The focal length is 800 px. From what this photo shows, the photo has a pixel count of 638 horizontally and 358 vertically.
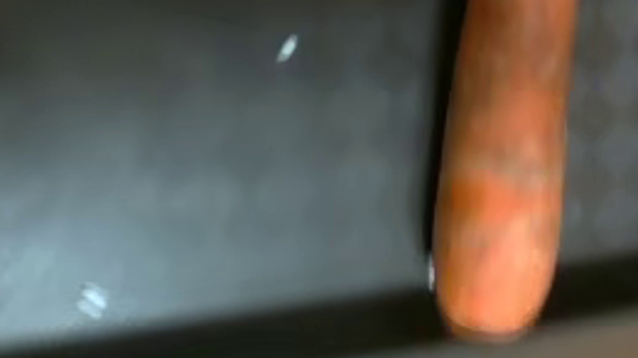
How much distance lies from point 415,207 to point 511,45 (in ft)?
0.16

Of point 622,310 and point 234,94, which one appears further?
point 622,310

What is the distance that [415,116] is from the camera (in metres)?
0.19

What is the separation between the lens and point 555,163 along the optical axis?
0.562ft

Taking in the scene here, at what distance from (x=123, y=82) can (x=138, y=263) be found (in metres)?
0.04

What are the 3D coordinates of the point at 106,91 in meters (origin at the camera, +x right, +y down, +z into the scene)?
(-0.045, -0.018, 0.171)

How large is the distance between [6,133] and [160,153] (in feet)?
0.10

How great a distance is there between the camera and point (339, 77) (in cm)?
18.3

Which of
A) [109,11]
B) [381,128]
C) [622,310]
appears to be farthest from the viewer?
[622,310]

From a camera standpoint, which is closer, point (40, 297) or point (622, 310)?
point (40, 297)

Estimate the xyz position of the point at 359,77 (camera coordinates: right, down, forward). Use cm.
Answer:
(0.9, -2.3, 18.4)

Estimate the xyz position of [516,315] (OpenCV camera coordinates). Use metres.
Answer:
(0.045, 0.031, 0.178)

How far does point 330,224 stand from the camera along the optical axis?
191mm

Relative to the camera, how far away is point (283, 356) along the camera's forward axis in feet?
0.62

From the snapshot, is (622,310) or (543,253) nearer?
(543,253)

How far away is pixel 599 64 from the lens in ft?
0.65

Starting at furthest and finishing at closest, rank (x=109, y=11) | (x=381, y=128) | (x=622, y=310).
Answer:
(x=622, y=310) → (x=381, y=128) → (x=109, y=11)

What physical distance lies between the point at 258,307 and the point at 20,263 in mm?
55

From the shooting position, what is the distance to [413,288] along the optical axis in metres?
0.20

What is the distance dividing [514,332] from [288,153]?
6.7 centimetres

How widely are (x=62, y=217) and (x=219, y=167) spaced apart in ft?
0.12

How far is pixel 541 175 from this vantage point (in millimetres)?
169

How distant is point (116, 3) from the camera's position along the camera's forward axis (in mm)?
168
